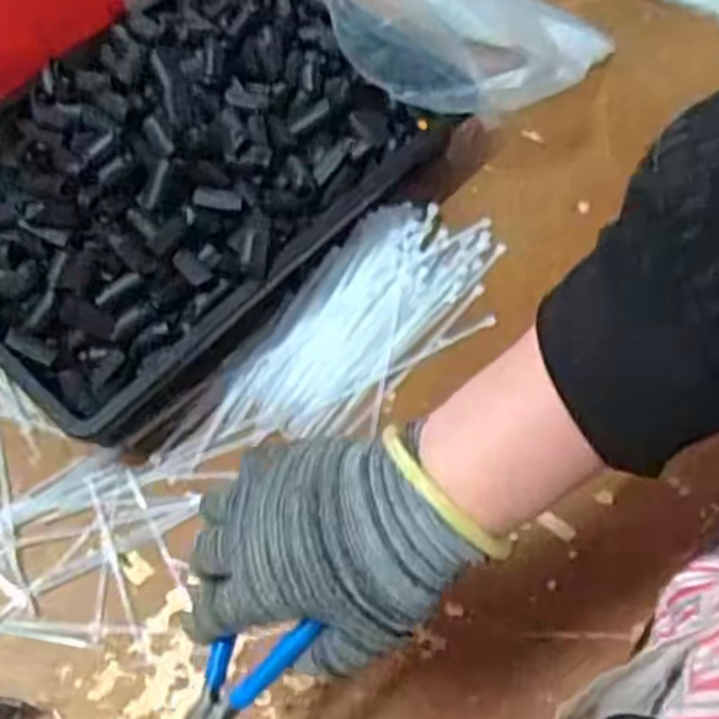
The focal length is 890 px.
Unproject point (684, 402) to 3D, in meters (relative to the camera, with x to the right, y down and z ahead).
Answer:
(0.118, 0.016, 0.331)

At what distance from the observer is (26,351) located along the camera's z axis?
1.763 feet

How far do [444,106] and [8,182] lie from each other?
0.290 m

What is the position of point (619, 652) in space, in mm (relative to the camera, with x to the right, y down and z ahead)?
(151, 170, 525)

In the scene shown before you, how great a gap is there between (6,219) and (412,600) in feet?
1.171

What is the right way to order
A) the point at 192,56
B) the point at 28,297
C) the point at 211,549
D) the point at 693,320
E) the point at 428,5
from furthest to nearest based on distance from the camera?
the point at 428,5 > the point at 192,56 > the point at 28,297 > the point at 211,549 > the point at 693,320

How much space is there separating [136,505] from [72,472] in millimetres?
48

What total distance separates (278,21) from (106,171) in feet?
0.557

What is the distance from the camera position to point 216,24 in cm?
63.4

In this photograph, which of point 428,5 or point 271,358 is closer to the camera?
point 271,358

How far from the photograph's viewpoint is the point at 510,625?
53.1 cm

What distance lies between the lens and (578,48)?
72.6 cm

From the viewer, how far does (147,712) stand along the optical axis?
0.500 meters

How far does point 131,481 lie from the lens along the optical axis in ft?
1.823

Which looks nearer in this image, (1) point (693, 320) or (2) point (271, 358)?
(1) point (693, 320)

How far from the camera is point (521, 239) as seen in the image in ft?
2.132

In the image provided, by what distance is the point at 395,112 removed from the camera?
63.4cm

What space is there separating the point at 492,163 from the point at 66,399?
13.95 inches

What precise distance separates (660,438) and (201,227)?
0.327 metres

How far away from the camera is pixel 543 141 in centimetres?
69.3

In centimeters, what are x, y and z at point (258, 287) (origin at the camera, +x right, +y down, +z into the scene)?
(-6.3, -4.5, 55.3)

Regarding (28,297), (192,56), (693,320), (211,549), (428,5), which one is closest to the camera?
(693,320)
